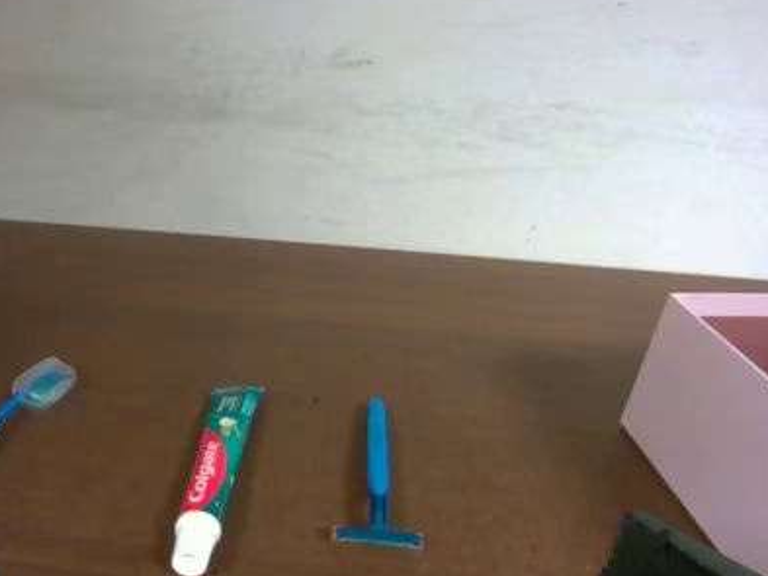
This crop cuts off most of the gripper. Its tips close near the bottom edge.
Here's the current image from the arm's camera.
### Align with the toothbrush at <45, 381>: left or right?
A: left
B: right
A

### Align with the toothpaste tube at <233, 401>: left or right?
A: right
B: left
B

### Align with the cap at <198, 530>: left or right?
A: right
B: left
B

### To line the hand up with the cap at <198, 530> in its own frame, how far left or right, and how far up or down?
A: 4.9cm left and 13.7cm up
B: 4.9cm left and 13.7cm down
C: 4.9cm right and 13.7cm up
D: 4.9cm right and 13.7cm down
B

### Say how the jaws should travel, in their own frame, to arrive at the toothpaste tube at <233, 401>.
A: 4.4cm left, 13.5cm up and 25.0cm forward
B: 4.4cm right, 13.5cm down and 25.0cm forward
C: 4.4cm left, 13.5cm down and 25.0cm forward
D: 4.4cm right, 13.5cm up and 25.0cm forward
C

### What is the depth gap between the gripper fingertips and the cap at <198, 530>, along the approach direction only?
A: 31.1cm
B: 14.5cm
B

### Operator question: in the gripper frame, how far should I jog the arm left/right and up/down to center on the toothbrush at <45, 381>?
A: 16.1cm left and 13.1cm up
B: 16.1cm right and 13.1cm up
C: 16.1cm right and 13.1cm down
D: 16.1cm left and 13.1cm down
D

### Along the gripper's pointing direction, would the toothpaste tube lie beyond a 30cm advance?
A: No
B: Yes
A

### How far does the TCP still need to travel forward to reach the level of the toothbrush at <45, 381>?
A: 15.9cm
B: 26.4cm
B

